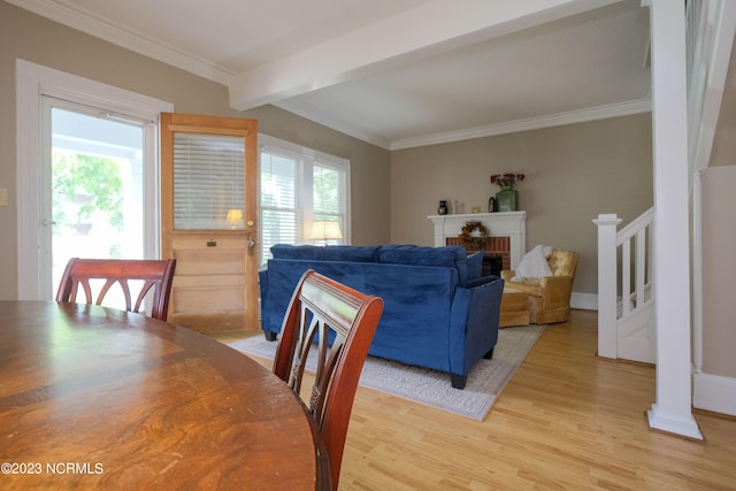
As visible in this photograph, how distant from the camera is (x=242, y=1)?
2553 mm

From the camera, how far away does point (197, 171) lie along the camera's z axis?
336 centimetres

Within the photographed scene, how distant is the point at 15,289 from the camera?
2.48m

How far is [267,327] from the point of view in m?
3.21

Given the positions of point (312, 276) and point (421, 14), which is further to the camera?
point (421, 14)

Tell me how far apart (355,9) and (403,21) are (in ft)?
1.18

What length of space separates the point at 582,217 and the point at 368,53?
357cm

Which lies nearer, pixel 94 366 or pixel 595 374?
pixel 94 366

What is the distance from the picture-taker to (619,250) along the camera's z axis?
4258 millimetres

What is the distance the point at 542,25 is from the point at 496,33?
2.47ft

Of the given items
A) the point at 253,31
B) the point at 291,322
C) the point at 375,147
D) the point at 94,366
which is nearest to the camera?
the point at 94,366

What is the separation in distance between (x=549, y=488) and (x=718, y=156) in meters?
1.97

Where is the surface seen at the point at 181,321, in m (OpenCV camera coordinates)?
(-1.73, 0.70, 3.26)

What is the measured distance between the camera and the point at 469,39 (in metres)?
2.43

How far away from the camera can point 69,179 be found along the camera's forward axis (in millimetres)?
3498

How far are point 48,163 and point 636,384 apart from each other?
14.4ft

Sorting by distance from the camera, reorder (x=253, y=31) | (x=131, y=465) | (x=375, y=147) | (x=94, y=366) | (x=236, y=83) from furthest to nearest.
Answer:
(x=375, y=147)
(x=236, y=83)
(x=253, y=31)
(x=94, y=366)
(x=131, y=465)

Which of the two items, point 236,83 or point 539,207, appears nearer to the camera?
point 236,83

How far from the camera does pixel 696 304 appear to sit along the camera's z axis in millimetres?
2008

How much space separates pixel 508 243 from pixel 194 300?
4103 millimetres

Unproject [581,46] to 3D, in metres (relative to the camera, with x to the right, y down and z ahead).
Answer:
(1.87, -1.74, 3.09)

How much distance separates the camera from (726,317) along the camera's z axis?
1.95m

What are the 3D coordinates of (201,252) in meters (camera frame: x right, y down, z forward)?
(-1.58, 0.07, 3.35)
